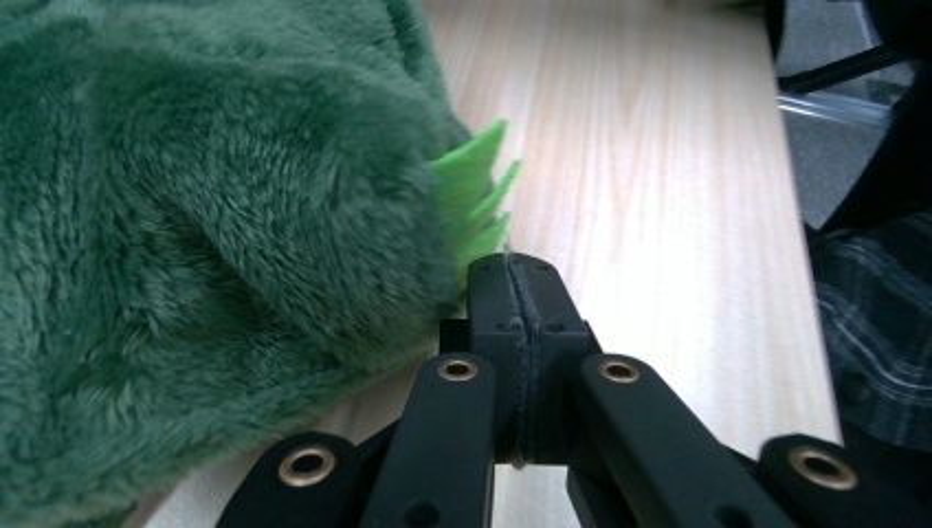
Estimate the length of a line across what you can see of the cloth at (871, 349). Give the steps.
Actual size ≈ 10.9 cm
Edges: (871, 229), (871, 434)
Apparent size = 434 - 229 = 205 px
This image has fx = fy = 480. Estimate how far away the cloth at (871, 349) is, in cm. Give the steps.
Distance from the camera = focal length × actual size / apparent size = 480 × 10.9 / 205 = 25.5 cm
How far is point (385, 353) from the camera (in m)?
0.093
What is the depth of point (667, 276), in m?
0.160
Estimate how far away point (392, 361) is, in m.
0.097
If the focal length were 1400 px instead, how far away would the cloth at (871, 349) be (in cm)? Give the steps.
Distance from the camera = focal length × actual size / apparent size = 1400 × 10.9 / 205 = 74.4 cm
